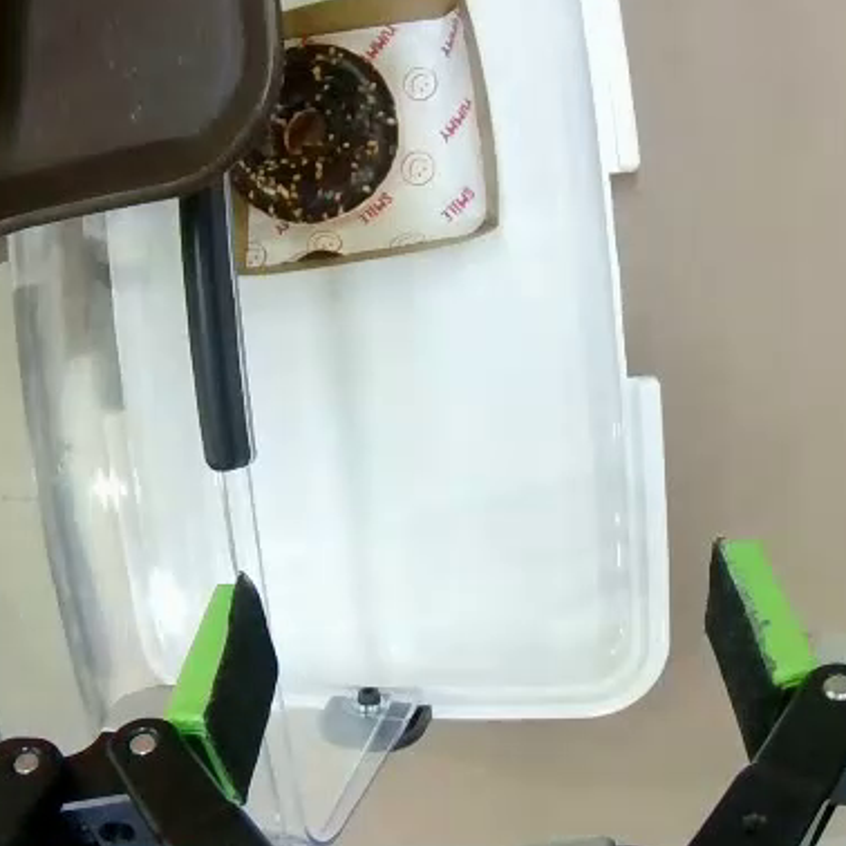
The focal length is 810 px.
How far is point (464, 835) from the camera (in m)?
0.45
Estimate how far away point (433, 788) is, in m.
0.45
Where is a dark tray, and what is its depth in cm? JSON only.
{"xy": [137, 30], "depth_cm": 21.1}
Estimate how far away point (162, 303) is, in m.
0.45
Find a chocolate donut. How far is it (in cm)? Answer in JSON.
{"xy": [327, 153], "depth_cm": 39.3}
